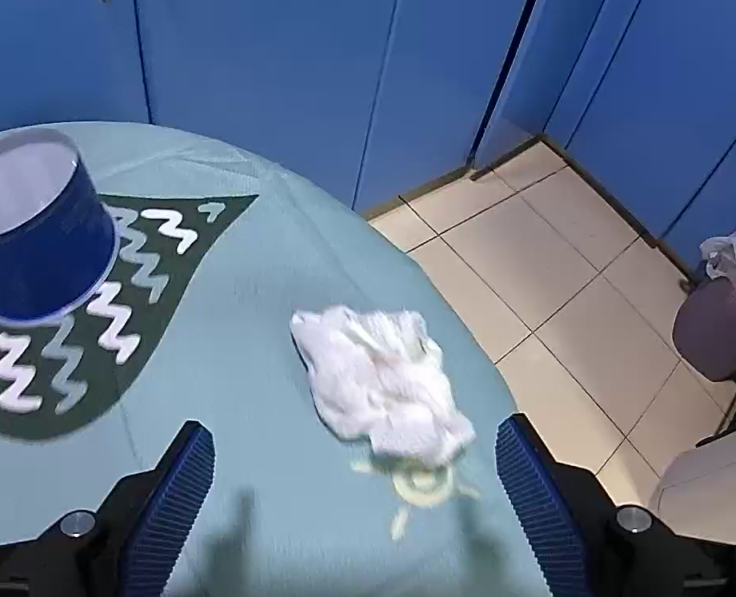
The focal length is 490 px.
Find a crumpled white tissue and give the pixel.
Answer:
(384, 377)

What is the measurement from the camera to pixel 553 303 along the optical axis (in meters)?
1.034

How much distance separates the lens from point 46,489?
0.149 m

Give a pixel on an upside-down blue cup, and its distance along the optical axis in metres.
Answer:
(32, 233), 0.161 metres

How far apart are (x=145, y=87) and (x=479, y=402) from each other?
1.643 feet

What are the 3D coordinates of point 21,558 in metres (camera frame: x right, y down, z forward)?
(-0.061, 0.046, 0.061)

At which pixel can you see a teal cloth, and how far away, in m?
(276,593), 0.146 m

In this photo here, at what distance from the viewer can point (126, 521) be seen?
0.243 feet

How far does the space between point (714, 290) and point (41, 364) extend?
3.906 feet

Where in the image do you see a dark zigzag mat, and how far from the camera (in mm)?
(92, 321), 193 mm

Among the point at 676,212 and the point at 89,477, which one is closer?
the point at 89,477

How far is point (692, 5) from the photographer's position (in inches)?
30.85

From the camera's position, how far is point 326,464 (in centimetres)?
17.7

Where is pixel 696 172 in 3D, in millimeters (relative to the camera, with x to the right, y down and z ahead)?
(822, -312, 997)

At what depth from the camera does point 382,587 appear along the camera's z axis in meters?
0.153

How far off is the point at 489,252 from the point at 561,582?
41.17 inches

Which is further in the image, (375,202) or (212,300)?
(375,202)

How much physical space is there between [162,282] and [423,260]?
0.853 meters

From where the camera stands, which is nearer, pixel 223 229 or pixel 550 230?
pixel 223 229

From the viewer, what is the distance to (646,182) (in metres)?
1.138

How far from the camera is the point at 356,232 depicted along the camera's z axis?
0.810 feet
